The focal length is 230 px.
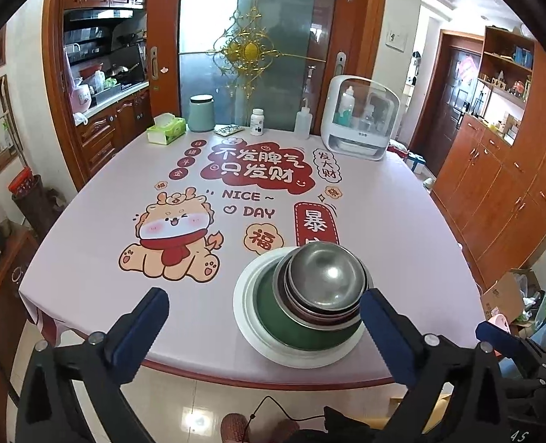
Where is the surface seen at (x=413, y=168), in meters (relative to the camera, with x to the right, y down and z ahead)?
(1.813, -0.684, 2.500)

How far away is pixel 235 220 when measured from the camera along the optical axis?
0.500 metres

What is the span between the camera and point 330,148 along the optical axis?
0.806 meters

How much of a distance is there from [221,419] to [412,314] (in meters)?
0.885

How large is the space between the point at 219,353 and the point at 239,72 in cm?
94.2

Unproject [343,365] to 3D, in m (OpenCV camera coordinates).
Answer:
(0.114, 0.227, 0.298)

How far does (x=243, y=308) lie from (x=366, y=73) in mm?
921

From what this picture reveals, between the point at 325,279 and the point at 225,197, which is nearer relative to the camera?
the point at 325,279

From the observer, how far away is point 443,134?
92.40 inches

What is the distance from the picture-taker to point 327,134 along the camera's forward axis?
0.780 metres

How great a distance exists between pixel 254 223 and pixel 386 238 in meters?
0.325

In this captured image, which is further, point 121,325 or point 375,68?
point 375,68

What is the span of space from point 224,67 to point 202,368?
0.990 m

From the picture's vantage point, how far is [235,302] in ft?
1.125

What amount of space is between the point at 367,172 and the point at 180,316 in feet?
2.331

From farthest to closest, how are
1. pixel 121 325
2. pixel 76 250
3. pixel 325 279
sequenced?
pixel 76 250
pixel 325 279
pixel 121 325

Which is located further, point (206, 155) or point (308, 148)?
point (308, 148)

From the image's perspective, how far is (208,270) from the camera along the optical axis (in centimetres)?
39.9

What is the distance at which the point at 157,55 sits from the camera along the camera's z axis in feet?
2.244

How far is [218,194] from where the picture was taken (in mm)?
558

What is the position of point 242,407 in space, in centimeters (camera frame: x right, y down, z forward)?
(-12.2, 80.5, 74.3)

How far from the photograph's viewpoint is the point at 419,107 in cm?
254.2

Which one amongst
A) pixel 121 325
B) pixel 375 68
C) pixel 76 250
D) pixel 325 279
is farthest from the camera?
pixel 375 68
